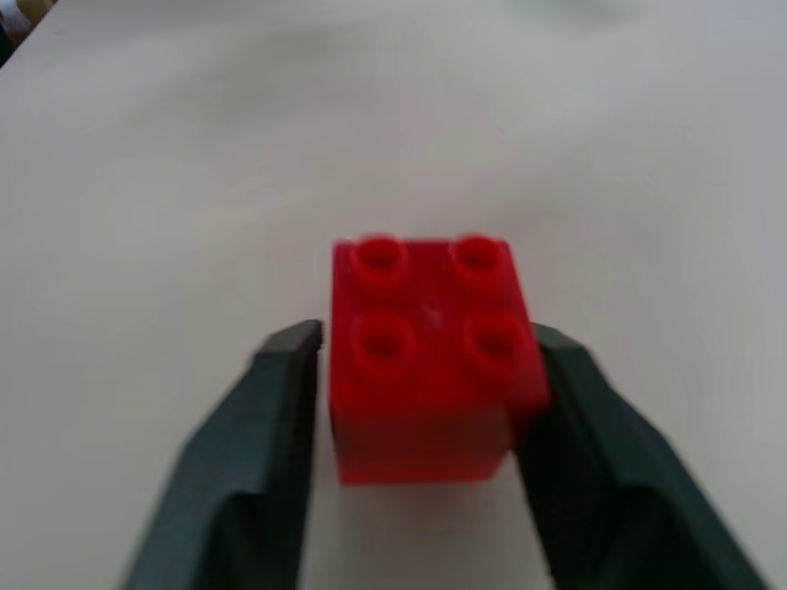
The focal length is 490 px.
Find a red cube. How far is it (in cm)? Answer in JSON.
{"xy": [438, 380], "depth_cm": 6.8}
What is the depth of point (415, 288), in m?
0.078
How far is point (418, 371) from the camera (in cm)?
6.9
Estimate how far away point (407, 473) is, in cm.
8.6
